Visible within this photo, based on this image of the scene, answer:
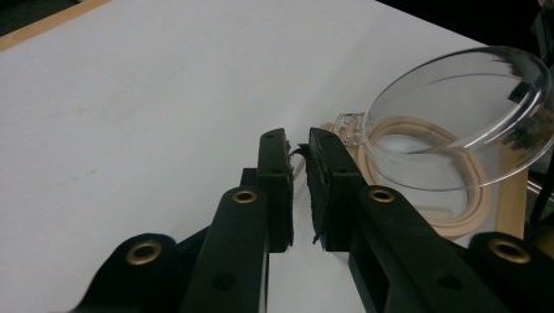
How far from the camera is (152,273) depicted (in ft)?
0.179

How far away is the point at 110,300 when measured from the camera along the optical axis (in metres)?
0.049

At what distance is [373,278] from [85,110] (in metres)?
0.292

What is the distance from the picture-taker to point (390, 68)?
0.369 meters

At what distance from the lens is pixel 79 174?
0.229m

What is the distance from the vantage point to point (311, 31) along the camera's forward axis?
392mm

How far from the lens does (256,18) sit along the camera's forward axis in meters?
0.391

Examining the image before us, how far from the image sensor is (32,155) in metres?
0.232

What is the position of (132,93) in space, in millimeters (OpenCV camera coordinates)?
(-146, -64, 285)

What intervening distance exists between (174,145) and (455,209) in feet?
0.864

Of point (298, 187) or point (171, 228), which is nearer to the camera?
point (171, 228)

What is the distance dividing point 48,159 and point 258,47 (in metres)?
0.248

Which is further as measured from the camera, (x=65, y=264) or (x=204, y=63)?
(x=204, y=63)

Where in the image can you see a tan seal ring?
(465, 226)

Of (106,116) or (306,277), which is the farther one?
(106,116)

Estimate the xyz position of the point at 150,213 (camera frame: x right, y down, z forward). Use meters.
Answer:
(-0.098, 0.044, 0.220)

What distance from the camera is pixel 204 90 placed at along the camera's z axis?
0.300 m

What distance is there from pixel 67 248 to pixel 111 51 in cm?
21.9
